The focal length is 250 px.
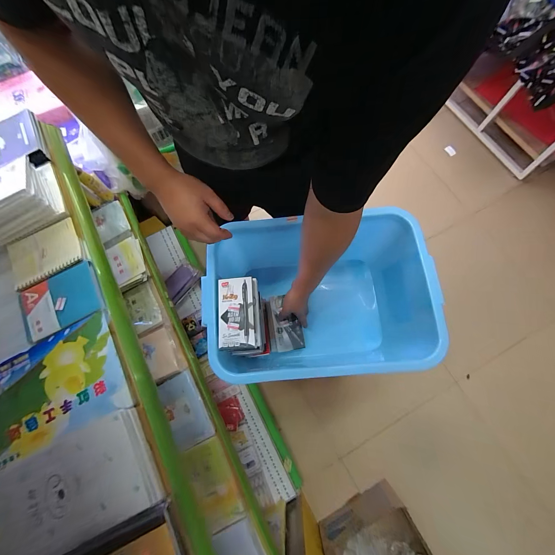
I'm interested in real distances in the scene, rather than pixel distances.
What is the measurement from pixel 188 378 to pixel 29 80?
1.217 metres

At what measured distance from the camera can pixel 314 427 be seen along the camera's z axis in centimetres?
107.2

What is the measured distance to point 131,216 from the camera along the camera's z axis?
0.870 m

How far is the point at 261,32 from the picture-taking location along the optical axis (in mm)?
176

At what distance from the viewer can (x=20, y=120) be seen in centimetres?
57.9

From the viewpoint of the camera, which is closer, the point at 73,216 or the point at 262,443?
the point at 73,216

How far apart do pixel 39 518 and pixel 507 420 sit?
1.632 metres

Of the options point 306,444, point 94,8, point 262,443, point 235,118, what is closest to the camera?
point 94,8

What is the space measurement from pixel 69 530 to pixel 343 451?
3.098ft

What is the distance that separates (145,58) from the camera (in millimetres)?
220

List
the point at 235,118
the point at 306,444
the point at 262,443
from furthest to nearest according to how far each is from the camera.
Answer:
the point at 306,444 > the point at 262,443 > the point at 235,118

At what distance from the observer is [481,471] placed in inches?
45.32

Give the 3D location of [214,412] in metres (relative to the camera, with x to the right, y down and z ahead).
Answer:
(-0.174, 0.371, 0.690)

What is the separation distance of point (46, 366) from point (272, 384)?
2.859 feet

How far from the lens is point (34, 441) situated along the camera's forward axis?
41.6 cm

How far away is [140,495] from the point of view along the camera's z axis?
36.2 cm

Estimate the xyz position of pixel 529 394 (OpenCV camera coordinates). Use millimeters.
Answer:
(1159, 540, 1157)

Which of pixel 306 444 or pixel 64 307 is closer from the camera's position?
pixel 64 307

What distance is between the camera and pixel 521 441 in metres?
1.097

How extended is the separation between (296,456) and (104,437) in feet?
2.785

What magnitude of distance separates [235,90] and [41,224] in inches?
21.10

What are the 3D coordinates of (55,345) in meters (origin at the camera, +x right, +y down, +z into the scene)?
(-0.408, 0.125, 0.462)

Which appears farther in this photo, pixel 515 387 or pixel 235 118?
pixel 515 387
